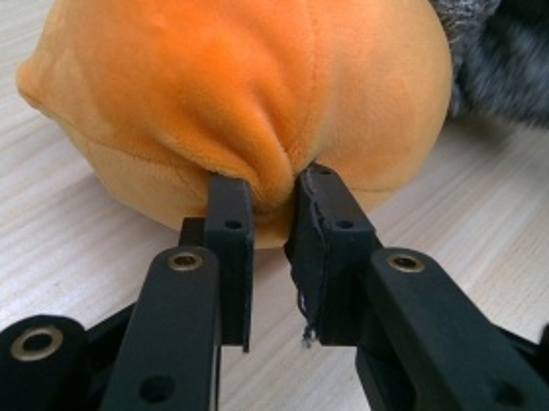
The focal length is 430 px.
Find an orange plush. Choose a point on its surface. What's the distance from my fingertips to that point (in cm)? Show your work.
Where the fingertips would meet: pixel (272, 200), depth ≈ 11.2 cm
Orange plush: pixel (238, 59), depth ≈ 9.2 cm
Ahead = object depth − fingertip depth = 9.2 − 11.2 = -2.0 cm
Right of the fingertips ≈ -0.9 cm
Down from the fingertips ≈ -3.2 cm
Straight-line distance = √(ahead² + right² + down²) = √((-2.0)² + (-0.9)² + (-3.2)²) = 3.9 cm
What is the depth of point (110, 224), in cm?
17.3
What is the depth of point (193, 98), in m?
0.090
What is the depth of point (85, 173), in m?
0.188
